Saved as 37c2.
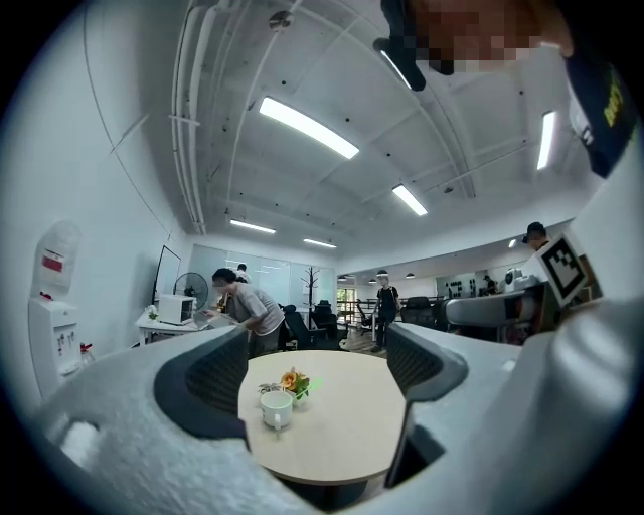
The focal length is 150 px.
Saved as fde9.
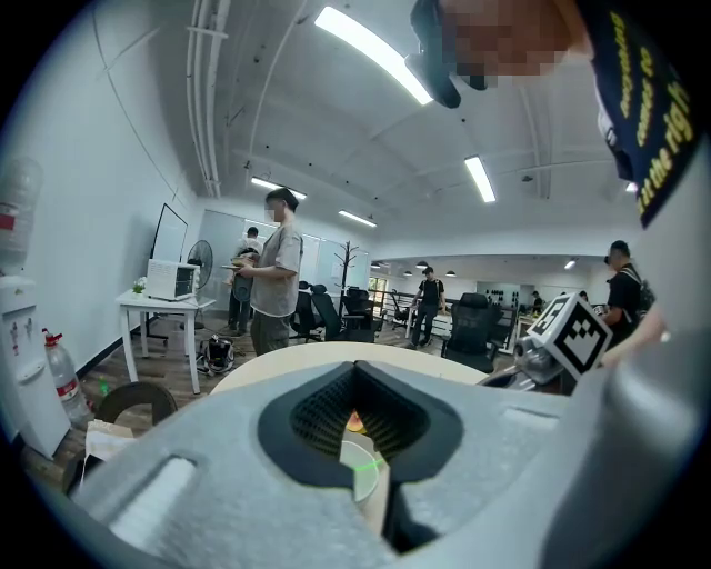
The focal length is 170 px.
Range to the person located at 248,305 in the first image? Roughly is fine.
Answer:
4ft
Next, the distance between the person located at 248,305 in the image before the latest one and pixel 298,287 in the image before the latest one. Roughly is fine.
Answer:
14ft
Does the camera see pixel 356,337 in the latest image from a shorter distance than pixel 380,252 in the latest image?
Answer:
yes
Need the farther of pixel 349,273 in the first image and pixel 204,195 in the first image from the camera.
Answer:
pixel 349,273 in the first image
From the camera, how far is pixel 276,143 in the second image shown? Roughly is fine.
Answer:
9ft
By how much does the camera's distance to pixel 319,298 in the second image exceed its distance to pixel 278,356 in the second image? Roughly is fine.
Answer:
5ft
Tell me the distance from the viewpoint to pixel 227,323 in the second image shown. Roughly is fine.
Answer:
9ft
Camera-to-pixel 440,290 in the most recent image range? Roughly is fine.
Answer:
10ft
